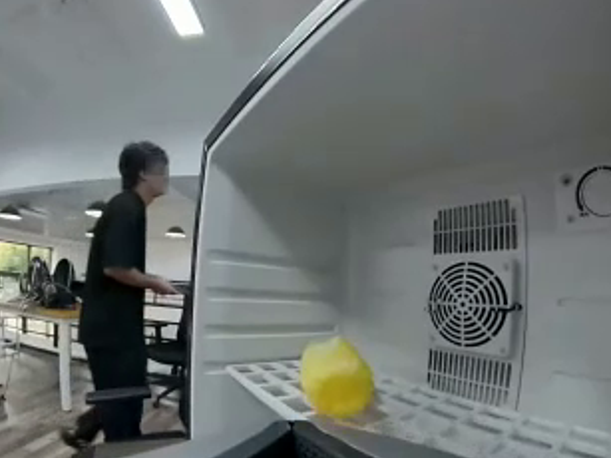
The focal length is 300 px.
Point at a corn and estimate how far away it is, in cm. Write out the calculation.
Pixel: (337, 375)
Opposite edges: (299, 378), (373, 378)
Apparent size = 373 − 299 = 74 px
Physical size ≈ 4.9 cm
Depth = focal length × physical size / apparent size = 300 × 4.9 / 74 = 19.9 cm
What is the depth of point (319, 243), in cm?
38.8
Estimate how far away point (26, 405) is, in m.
1.767
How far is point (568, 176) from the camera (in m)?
0.194
